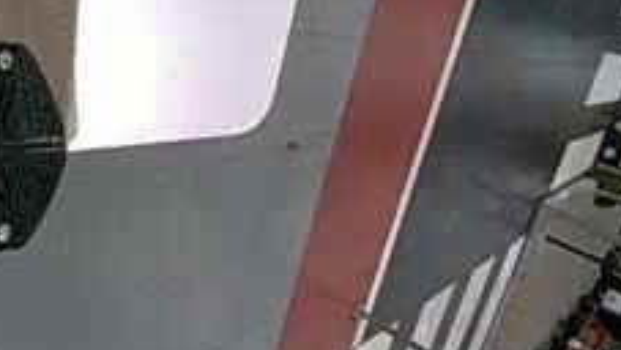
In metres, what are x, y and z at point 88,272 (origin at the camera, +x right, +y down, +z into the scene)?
(-0.606, 0.265, 1.591)

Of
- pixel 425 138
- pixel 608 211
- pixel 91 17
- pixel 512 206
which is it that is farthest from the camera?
pixel 608 211

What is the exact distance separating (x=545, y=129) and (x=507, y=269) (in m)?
1.66

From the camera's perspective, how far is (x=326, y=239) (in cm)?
269.7

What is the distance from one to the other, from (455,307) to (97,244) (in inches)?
159.91

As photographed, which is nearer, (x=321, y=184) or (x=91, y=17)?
(x=91, y=17)

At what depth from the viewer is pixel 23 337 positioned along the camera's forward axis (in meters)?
1.50

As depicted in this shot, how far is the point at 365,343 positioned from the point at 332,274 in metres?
0.98

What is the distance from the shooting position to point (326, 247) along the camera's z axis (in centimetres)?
273.2

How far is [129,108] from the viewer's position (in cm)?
46.1

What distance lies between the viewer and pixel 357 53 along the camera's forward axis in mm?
2262

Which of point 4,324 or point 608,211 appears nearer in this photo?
point 4,324

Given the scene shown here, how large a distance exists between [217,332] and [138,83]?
1.93 meters

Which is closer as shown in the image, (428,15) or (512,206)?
(428,15)

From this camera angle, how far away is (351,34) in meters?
2.17

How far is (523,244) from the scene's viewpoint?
633.8 centimetres

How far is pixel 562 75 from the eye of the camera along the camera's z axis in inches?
196.08

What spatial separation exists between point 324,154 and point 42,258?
120.2 cm

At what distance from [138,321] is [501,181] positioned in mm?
3579

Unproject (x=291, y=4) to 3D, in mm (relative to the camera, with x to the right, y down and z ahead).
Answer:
(-19, -166, 567)

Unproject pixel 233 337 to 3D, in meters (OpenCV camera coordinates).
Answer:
(-0.309, 0.643, 2.376)

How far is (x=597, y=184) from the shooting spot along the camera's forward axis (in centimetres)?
802.2

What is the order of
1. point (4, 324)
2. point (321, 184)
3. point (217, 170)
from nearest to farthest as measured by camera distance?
point (4, 324) < point (217, 170) < point (321, 184)
